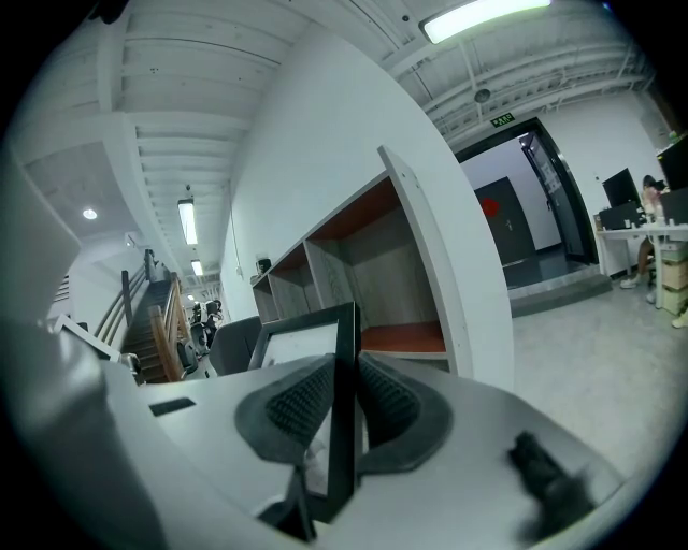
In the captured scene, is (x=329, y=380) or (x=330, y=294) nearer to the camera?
(x=329, y=380)

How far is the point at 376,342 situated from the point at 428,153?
1.358 ft

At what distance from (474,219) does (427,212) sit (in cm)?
9.1

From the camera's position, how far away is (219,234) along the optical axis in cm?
267.9

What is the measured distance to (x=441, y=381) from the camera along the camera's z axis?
63 mm

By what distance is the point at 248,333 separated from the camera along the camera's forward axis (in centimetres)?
82.2

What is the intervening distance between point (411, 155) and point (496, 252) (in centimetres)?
26.4

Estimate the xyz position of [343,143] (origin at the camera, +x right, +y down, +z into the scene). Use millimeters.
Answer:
(-15, -394, 406)

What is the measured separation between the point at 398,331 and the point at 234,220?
6.503 feet

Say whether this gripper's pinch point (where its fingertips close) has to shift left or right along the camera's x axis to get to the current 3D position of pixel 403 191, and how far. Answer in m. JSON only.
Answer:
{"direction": "right", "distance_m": 0.084}

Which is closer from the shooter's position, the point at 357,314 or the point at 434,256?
the point at 357,314

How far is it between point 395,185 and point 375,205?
93 mm

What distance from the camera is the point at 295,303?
0.638 meters

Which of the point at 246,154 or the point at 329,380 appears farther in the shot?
the point at 246,154

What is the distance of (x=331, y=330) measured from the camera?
129mm

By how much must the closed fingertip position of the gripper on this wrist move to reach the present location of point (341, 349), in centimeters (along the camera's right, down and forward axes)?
(0.2, 0.4, 0.8)

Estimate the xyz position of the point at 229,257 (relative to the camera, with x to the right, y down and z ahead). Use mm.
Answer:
(-1772, -258, 2085)

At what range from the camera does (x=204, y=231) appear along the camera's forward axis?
244.8 cm

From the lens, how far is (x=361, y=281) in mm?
449

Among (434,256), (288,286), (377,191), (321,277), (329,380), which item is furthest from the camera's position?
(288,286)

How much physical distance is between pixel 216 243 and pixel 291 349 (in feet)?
13.592

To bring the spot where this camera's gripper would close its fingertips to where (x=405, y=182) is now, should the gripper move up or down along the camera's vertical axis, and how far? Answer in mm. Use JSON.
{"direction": "up", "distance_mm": 197}

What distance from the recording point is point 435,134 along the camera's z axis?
0.247m

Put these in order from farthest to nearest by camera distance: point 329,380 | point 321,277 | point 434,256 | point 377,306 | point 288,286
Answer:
point 288,286 → point 377,306 → point 321,277 → point 434,256 → point 329,380

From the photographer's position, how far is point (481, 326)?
255mm

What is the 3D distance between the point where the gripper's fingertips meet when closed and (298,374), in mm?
38

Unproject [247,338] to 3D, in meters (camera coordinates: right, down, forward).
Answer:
(-0.584, 0.374, 0.813)
